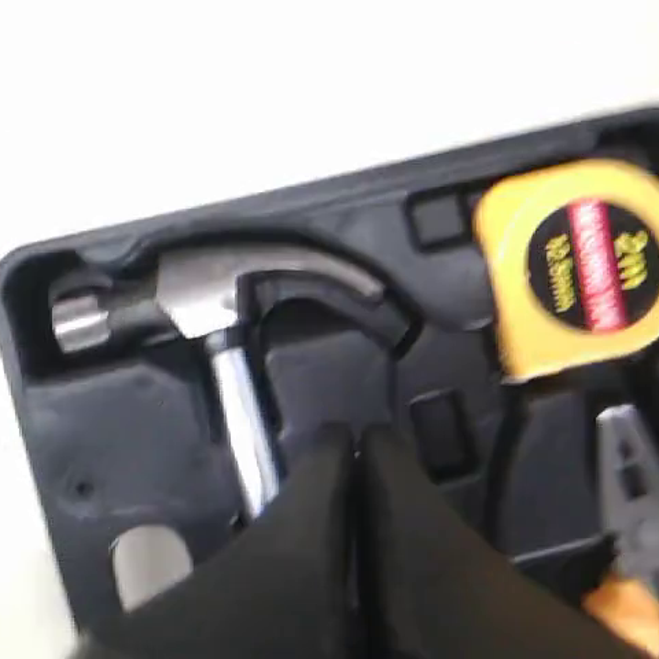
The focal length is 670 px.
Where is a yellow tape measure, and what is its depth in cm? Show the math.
Location: (586, 262)
Edge pixels: (567, 164), (611, 359)
Apparent size = sqrt((611 - 567)^2 + (359 - 164)^2) = 200 px
Physical size ≈ 5.6 cm
Depth = focal length * physical size / apparent size = 670 * 5.6 / 200 = 18.8 cm
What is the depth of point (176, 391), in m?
0.182
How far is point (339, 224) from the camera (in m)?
0.190
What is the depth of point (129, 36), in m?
0.219
